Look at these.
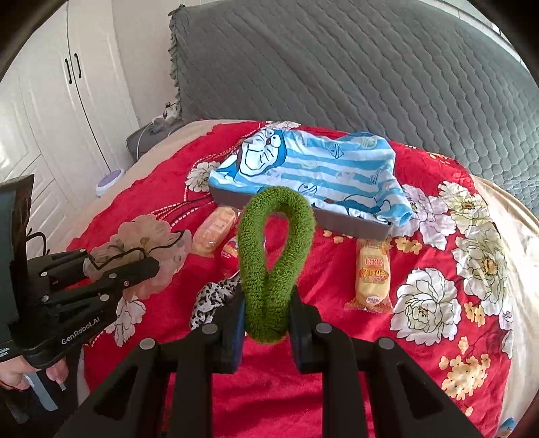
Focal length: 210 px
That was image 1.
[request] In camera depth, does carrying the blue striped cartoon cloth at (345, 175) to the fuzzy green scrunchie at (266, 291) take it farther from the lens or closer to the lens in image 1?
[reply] closer
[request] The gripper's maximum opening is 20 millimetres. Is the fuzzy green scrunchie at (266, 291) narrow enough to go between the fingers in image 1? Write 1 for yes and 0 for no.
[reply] 0
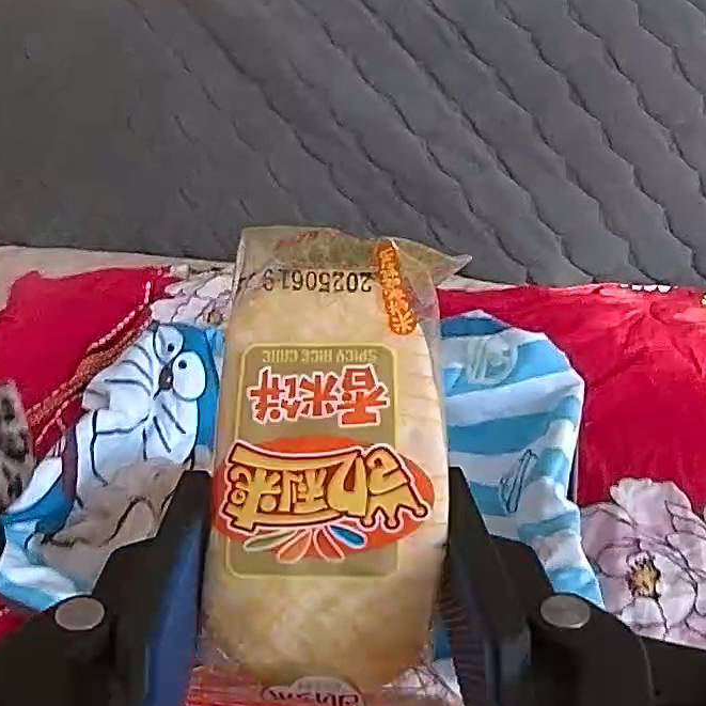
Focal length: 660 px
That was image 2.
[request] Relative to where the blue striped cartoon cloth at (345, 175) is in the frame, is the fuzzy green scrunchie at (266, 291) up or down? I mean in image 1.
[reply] down
